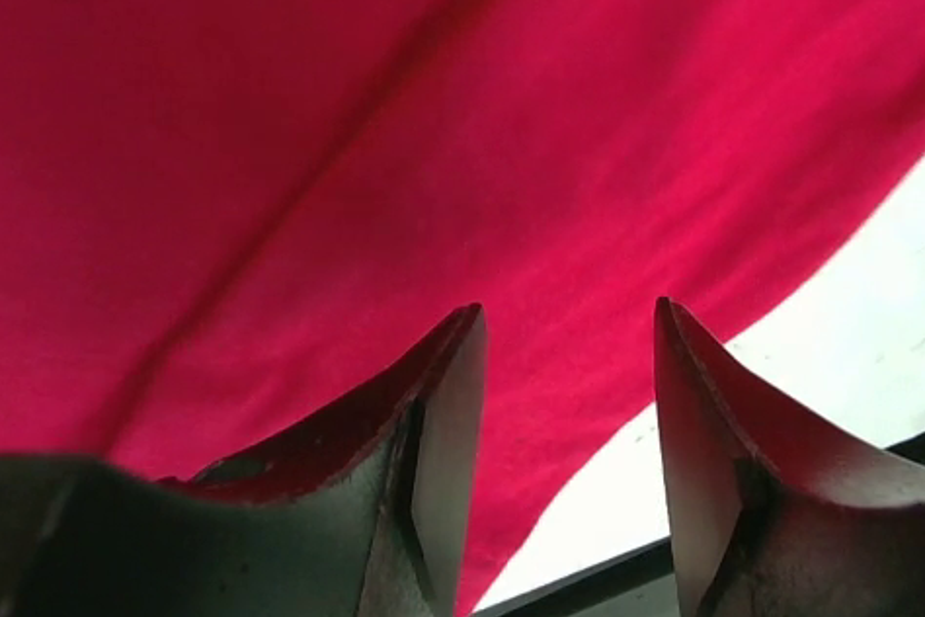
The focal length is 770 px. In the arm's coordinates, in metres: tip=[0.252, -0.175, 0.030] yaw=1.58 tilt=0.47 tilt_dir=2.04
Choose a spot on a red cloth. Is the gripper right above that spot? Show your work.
Red cloth: pixel (334, 47)
Going straight down, the gripper lands at: (516, 241)
Offset right in the image ≈ -0.030 m
Offset up in the image ≈ 0.053 m
Image right, in the arm's axes = (cos(yaw), sin(yaw)) = (cos(1.58), sin(1.58)) = (-0.009, 1.000)
Image up, in the arm's axes = (-sin(yaw), cos(yaw)) = (-1.000, -0.009)
Move = offset right × image right + offset up × image up = -0.030 × (-0.009, 1.000) + 0.053 × (-1.000, -0.009) = (-0.053, -0.030) m
Goal = tip + move = (0.252, -0.175) + (-0.053, -0.030) = (0.199, -0.205) m
Distance to move = √((-0.053)² + (-0.030)²) = 0.061 m
Lined up (within 0.02 m)? 0.061 ≥ 0.02, so no
